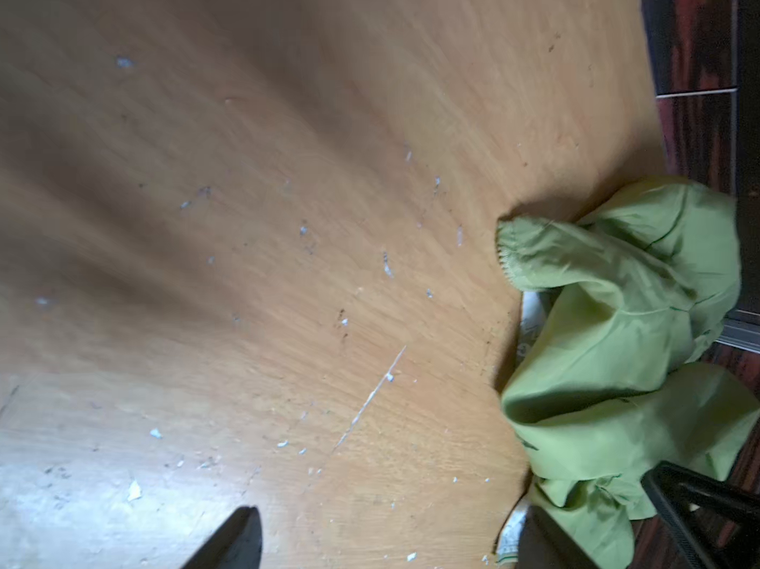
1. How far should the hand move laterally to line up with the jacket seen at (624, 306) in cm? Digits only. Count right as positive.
14.9
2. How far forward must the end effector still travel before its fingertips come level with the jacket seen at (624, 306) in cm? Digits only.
14.1
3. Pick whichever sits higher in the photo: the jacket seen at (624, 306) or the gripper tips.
the jacket seen at (624, 306)
